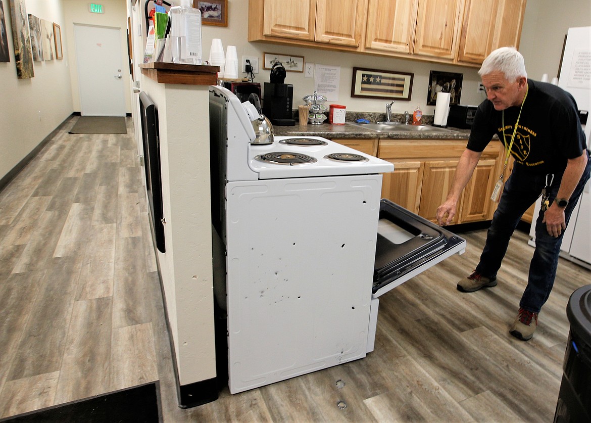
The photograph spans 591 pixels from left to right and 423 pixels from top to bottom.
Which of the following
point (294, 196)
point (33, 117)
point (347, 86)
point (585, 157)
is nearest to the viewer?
point (294, 196)

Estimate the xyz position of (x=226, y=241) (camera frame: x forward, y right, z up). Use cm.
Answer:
(145, -25, -11)

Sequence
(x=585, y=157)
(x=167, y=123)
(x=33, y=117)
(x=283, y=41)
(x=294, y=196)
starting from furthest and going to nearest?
(x=33, y=117), (x=283, y=41), (x=585, y=157), (x=294, y=196), (x=167, y=123)

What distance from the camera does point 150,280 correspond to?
248 cm

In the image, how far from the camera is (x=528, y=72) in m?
4.01

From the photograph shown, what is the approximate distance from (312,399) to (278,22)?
7.68ft

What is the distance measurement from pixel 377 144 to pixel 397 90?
1058 mm

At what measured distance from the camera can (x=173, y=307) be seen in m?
1.56

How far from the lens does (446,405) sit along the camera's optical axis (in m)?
1.61

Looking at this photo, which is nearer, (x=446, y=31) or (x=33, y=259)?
(x=33, y=259)

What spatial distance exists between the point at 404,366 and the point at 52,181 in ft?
13.9

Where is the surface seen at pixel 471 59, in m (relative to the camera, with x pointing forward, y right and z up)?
(3.52, 1.53, 1.32)

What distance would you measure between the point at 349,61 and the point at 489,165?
1.48 m

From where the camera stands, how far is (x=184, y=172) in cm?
130

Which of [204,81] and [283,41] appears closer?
[204,81]

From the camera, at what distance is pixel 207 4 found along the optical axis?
2.87 m

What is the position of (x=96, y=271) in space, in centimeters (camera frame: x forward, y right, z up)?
(256, -126, -38)

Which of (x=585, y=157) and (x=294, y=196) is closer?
(x=294, y=196)

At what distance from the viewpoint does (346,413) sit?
60.6 inches

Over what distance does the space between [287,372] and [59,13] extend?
9.57m

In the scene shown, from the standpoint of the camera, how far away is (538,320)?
225 centimetres

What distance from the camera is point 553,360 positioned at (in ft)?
6.28

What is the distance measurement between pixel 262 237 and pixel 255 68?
6.78 ft
